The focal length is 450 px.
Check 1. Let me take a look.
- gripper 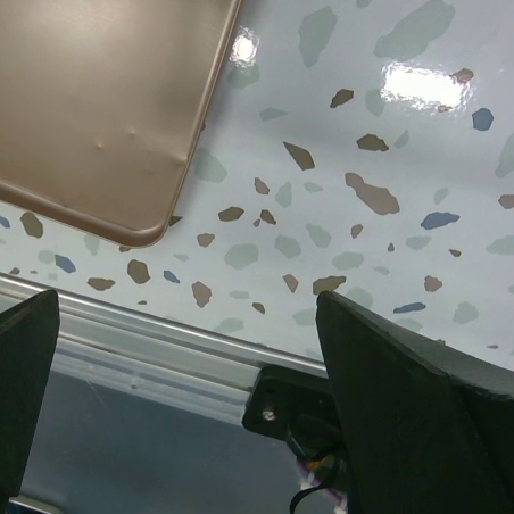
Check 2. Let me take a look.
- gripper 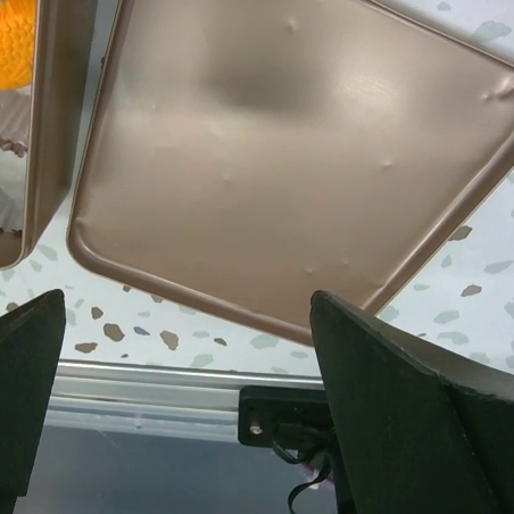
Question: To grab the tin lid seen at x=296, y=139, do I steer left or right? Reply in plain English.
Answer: Right, judging by the image.

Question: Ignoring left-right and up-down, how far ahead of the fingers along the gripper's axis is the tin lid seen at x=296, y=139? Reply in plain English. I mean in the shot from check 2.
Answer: Approx. 0.098 metres.

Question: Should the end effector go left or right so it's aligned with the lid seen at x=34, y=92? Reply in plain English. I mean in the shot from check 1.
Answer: I'm going with left.

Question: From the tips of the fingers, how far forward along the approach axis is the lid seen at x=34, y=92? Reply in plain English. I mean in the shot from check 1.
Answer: It's 0.115 metres.

